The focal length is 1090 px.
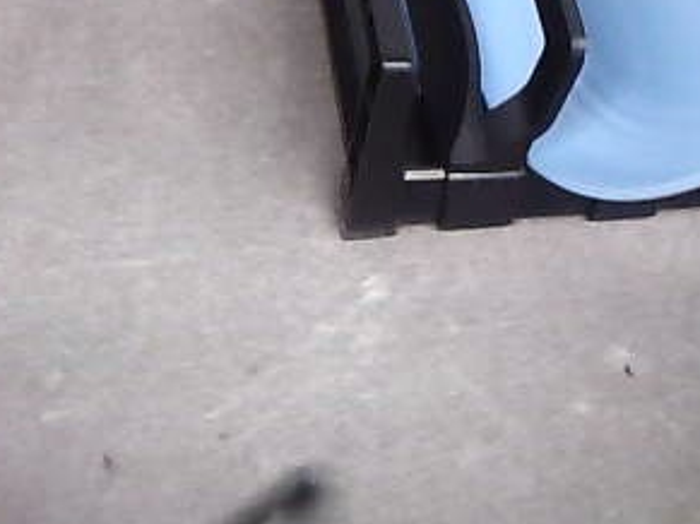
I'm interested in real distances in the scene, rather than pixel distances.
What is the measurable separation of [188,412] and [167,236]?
55 mm

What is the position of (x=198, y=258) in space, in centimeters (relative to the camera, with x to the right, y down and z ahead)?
(-4.3, -0.1, 32.6)

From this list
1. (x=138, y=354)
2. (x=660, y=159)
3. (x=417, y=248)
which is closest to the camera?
(x=660, y=159)

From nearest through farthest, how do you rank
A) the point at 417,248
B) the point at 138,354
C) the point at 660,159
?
1. the point at 660,159
2. the point at 138,354
3. the point at 417,248

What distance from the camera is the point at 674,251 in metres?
0.348

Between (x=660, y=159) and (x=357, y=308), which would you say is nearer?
(x=660, y=159)

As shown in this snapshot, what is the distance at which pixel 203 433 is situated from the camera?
0.984ft

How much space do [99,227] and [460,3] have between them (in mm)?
131

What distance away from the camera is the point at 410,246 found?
33.7 cm

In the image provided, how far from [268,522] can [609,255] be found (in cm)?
24.8

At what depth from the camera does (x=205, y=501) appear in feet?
0.955

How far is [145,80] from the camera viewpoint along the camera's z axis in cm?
35.6

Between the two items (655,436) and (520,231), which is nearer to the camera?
(655,436)

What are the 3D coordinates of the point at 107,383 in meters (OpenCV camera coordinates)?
(-0.062, 0.032, 0.304)

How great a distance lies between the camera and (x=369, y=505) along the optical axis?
295mm

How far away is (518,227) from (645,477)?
0.089 meters

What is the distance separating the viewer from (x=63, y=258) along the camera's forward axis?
12.65 inches

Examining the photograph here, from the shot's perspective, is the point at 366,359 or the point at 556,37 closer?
the point at 556,37

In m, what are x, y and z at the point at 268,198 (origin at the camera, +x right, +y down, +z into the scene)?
(-0.024, -0.019, 0.339)

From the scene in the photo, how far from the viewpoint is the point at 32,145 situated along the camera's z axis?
338 millimetres

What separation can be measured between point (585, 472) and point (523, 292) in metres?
0.059

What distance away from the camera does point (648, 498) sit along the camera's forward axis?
30.3 cm

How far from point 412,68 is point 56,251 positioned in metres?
0.116
